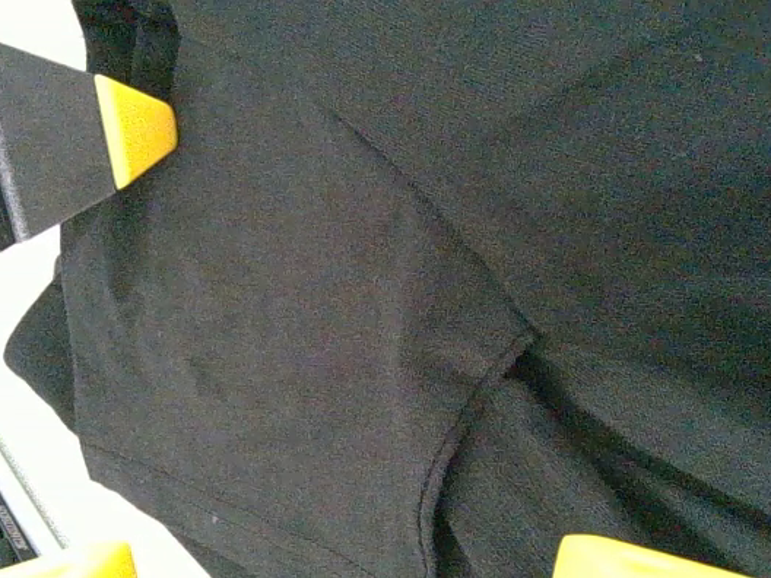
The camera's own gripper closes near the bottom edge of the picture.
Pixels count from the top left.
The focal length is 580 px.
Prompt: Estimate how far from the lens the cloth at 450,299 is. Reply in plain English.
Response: Its depth is about 15.4 centimeters.

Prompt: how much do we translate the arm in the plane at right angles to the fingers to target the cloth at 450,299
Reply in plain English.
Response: 2.9 centimeters to the right and 1.7 centimeters up, roughly.

